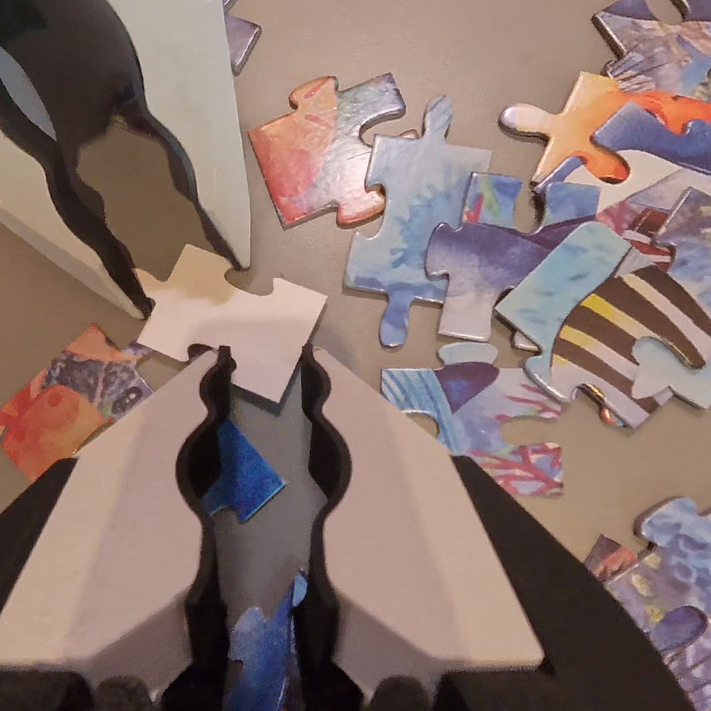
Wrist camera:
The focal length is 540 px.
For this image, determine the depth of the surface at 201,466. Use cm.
9.6 cm

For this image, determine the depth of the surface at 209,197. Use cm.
13.5 cm

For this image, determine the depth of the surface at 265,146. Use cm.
16.9 cm

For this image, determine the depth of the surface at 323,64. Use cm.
17.7 cm

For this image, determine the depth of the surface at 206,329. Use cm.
15.7 cm

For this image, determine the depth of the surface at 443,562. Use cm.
7.6 cm

